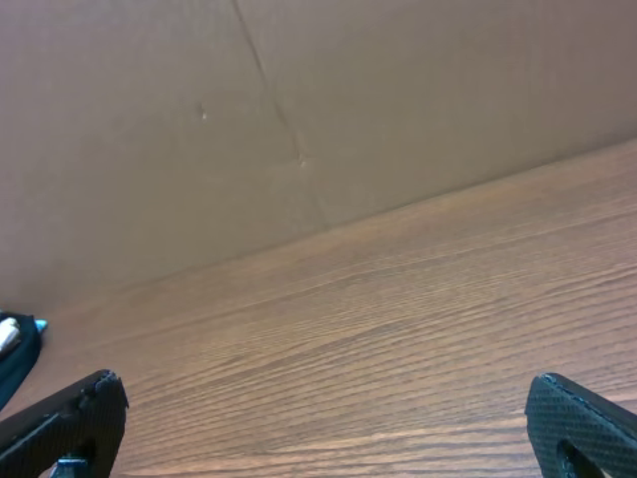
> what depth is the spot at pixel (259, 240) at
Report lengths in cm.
67.8 cm
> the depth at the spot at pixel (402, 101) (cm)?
54.9 cm
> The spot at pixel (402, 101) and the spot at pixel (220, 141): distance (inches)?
9.9 in
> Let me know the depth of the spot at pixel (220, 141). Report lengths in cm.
59.8 cm
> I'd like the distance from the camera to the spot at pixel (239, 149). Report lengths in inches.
23.7 in
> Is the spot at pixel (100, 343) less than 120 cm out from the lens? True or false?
True
